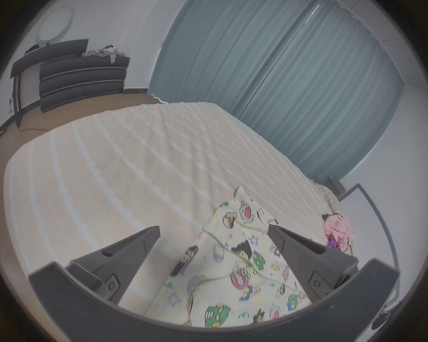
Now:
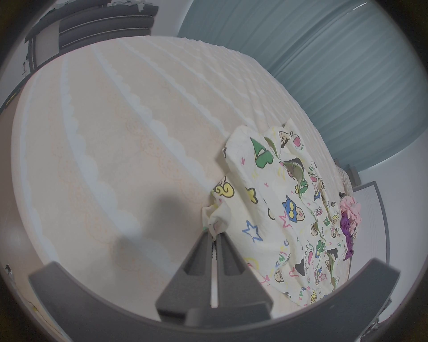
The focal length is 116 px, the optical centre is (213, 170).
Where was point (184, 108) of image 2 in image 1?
[121, 230]
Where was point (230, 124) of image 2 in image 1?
[164, 231]
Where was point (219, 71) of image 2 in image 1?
[163, 153]
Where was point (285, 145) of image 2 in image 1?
[234, 223]
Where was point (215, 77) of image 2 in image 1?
[157, 167]
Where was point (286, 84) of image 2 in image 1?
[251, 121]
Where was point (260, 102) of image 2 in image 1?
[207, 175]
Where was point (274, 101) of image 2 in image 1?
[229, 159]
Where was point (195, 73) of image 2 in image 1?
[135, 172]
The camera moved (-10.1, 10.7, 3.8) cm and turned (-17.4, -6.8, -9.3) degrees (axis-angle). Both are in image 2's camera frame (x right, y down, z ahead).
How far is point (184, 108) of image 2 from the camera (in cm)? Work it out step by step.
Same point in image 1: (121, 230)
Lens distortion: too large to triangulate
Estimated depth ≈ 14.1 cm
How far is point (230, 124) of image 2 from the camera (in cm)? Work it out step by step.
Same point in image 1: (164, 231)
Lens distortion: too large to triangulate
Estimated depth ≈ 17.3 cm
